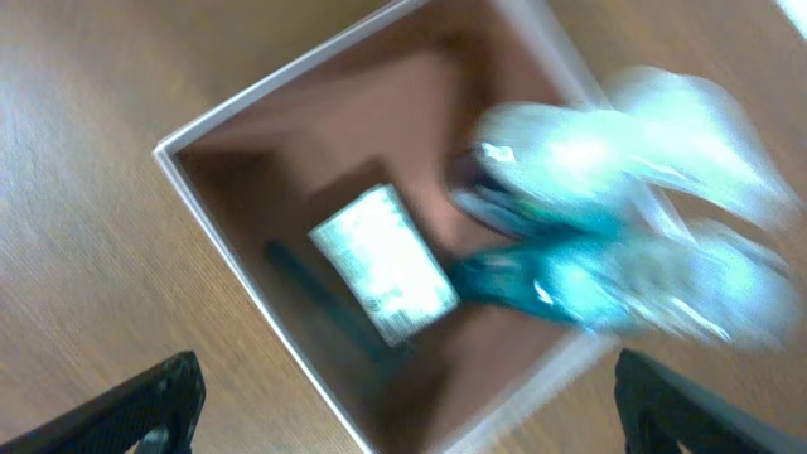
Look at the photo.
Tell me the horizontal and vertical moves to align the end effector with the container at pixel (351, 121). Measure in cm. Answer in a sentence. That's 3.6 centimetres left and 1.8 centimetres up.
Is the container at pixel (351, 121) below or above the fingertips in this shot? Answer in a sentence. The container at pixel (351, 121) appears above the fingertips in the shot.
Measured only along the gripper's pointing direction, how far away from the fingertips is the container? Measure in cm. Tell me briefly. Approximately 22.0 centimetres.
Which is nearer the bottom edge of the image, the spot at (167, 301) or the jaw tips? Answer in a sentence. The jaw tips are nearer the bottom of the image than the spot at (167, 301).
